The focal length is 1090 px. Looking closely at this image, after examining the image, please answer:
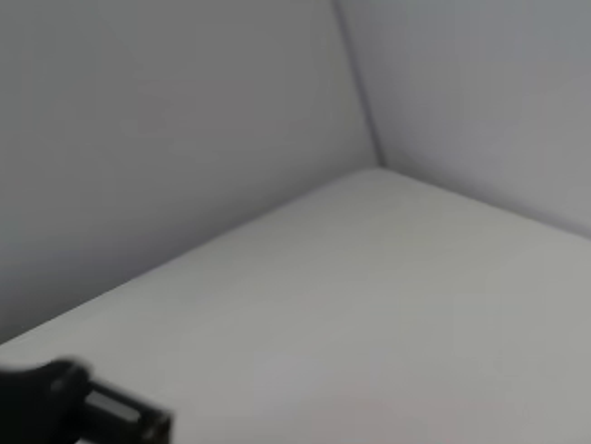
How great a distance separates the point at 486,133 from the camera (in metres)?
0.767

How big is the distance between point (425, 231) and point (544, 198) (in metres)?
0.097

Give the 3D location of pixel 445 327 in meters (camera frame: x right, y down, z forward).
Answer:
(0.089, 0.063, 0.650)

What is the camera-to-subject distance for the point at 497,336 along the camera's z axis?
2.028ft

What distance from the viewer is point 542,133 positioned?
0.697 meters

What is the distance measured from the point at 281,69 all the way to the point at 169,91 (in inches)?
3.77

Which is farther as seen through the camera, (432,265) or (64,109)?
(64,109)

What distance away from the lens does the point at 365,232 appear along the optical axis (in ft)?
2.690

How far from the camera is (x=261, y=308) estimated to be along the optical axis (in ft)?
2.489

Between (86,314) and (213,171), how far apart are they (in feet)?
0.523

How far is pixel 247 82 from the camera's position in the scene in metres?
0.910

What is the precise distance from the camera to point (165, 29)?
876mm

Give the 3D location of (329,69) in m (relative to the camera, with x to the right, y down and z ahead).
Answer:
(0.029, -0.128, 0.932)

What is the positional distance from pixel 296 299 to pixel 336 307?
0.041 metres

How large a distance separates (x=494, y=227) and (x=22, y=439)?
1.408ft

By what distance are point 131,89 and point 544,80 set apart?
0.349 m

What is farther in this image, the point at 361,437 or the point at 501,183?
the point at 501,183

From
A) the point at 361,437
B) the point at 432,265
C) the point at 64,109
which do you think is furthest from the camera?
the point at 64,109

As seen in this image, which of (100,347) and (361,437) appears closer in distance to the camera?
(361,437)

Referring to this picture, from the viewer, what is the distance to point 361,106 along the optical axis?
951 mm

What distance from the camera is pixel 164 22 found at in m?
0.874

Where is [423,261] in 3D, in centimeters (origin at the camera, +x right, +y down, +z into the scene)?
(8.7, 2.7, 74.2)

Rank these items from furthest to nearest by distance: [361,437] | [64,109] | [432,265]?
[64,109], [432,265], [361,437]
